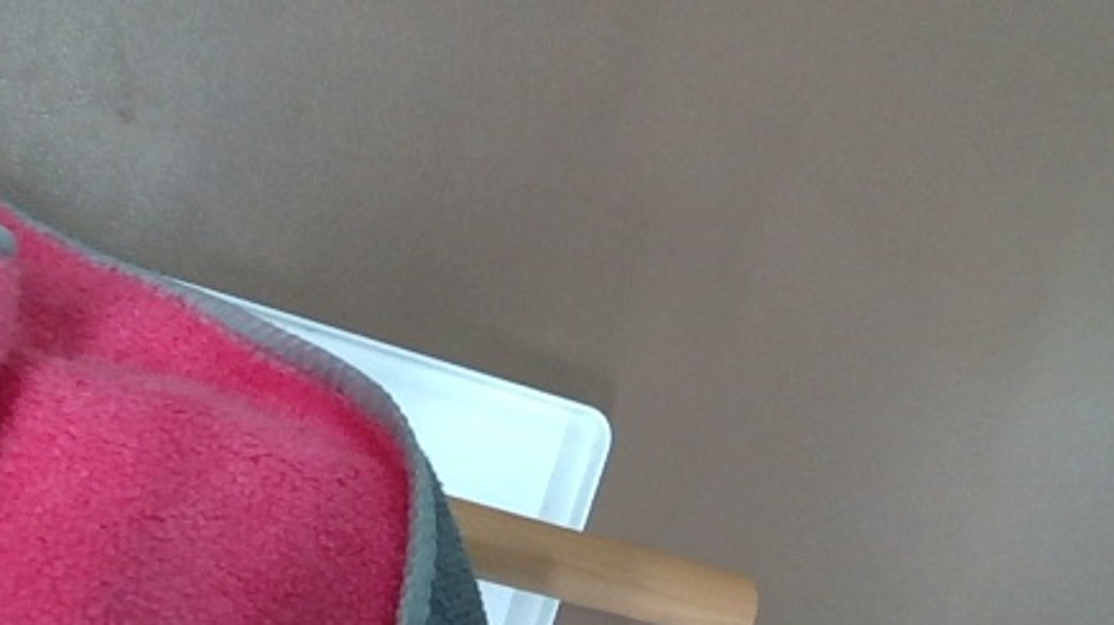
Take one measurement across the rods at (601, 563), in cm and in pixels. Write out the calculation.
Real size ≈ 1.5 cm
Opposite edges: (590, 607), (608, 538)
Apparent size = sqrt((608 - 590)^2 + (607 - 538)^2) = 71 px
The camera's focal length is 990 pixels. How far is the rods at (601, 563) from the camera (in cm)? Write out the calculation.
Distance from the camera = focal length * real size / apparent size = 990 * 1.5 / 71 = 20.9 cm
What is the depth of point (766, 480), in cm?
33.3
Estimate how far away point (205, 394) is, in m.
0.176
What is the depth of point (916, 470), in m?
0.349
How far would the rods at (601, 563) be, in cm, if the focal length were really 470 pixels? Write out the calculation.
Distance from the camera = focal length * real size / apparent size = 470 * 1.5 / 71 = 9.9 cm
